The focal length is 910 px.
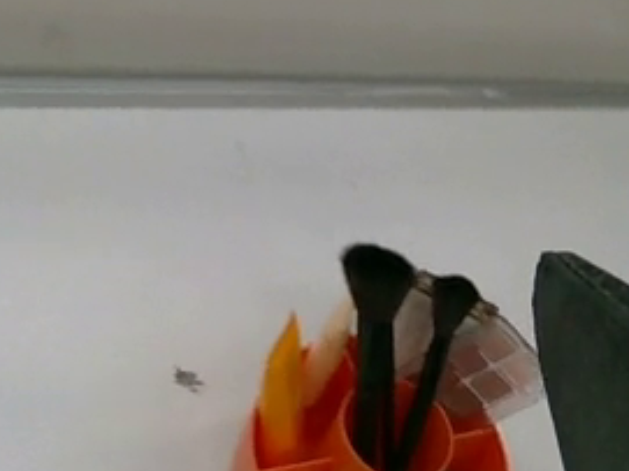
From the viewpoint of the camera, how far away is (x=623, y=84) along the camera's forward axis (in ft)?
3.300

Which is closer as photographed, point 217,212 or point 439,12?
point 217,212

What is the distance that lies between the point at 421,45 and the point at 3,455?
54.1cm

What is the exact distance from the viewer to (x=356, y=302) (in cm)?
46.8

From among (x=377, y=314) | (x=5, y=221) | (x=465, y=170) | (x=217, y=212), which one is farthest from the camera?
(x=465, y=170)

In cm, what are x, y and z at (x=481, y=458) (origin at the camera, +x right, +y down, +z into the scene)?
(9.6, 12.7, 53.7)

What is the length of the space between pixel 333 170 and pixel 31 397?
0.324 m

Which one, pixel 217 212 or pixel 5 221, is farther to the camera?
pixel 217 212

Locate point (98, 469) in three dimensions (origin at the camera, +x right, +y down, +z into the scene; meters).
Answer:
(-0.129, 0.139, 0.551)

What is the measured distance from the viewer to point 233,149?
75.9cm

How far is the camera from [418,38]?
2.846 feet

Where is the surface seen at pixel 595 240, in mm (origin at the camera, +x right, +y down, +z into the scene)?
(247, 3, 808)

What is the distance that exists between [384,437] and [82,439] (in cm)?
18.9

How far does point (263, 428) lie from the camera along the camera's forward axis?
498 mm

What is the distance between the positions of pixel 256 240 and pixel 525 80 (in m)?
0.405

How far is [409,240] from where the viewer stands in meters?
0.746

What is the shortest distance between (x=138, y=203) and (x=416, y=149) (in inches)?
10.49

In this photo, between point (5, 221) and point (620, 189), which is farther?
point (620, 189)

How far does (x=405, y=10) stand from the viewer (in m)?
0.834

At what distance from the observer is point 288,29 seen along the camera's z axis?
81.4 centimetres

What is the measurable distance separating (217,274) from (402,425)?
21.7cm

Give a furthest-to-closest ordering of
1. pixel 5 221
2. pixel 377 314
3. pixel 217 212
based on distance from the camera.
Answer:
pixel 217 212
pixel 5 221
pixel 377 314

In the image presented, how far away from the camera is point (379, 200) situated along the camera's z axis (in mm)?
765
